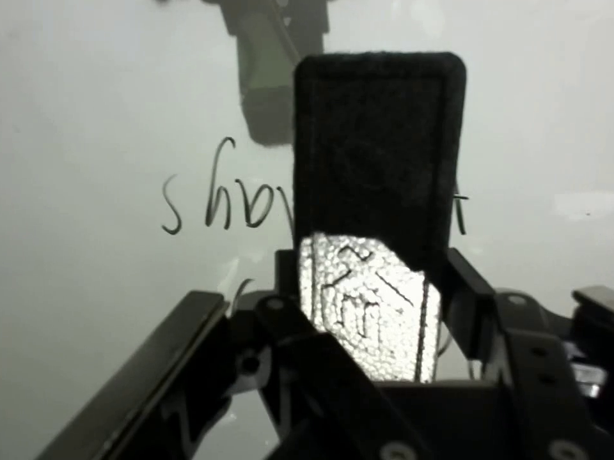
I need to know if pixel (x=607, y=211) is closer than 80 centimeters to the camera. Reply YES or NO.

YES

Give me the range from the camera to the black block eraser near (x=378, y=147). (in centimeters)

Its depth is about 14.3 centimeters.

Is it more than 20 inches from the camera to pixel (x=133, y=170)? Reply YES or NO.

NO

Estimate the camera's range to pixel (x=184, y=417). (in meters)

Maybe 0.097 meters.

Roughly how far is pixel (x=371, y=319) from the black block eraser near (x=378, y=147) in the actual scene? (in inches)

Just about 2.2 inches.

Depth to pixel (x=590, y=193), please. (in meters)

Roughly 0.337 meters.

